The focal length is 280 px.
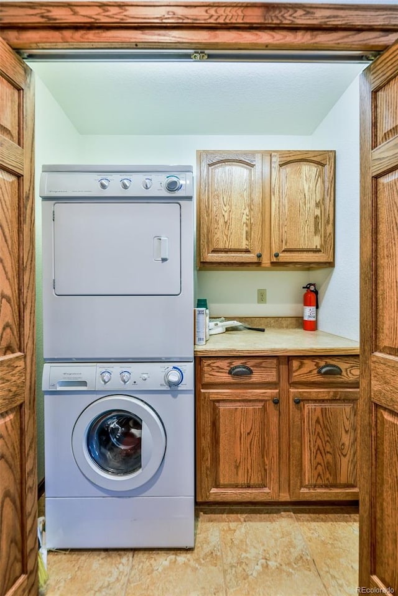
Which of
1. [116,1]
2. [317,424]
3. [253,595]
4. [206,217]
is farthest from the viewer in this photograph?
[206,217]

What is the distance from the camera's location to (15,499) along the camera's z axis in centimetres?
102

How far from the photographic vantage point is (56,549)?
139 cm

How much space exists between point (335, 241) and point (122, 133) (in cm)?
182

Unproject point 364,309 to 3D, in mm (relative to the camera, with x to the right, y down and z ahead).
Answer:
(612, 42, 1046)

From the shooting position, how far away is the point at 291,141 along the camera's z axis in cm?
226

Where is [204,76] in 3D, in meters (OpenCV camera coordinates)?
(0.03, -1.27, 1.62)

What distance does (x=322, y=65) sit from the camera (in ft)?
5.08

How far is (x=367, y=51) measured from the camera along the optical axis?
99 cm

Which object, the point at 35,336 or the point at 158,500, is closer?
the point at 35,336

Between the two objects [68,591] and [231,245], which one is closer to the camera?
[68,591]

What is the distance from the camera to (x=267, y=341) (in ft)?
5.75

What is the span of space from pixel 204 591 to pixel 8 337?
1.32 m

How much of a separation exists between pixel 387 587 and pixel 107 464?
3.92 feet

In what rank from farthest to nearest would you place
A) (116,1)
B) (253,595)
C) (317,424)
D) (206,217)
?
1. (206,217)
2. (317,424)
3. (253,595)
4. (116,1)

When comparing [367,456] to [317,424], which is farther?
[317,424]

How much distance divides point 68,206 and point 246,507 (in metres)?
1.92

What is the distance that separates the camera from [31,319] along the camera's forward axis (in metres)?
1.09

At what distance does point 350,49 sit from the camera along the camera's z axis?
0.98m

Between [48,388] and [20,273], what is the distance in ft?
2.01

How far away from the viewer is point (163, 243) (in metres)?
1.36

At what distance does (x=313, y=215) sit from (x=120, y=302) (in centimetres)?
144

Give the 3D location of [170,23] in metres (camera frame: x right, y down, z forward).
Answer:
(-0.09, -0.91, 0.93)
